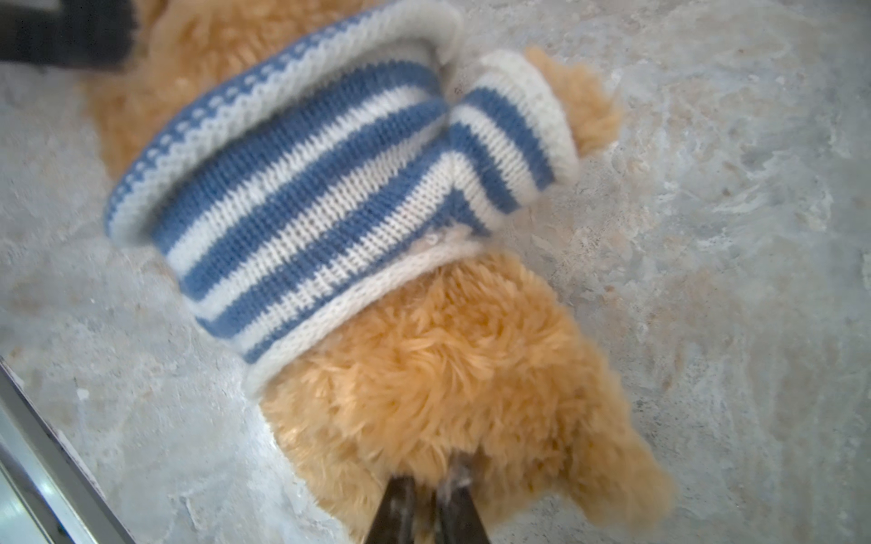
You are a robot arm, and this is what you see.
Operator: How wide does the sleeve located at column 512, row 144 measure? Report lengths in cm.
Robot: About 3.2 cm.
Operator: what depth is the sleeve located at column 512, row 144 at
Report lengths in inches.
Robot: About 3.3 in.
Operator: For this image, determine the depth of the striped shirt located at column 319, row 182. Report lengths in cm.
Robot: About 7.2 cm.
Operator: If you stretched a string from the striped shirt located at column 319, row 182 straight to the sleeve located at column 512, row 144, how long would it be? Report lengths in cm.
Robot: About 5.3 cm.
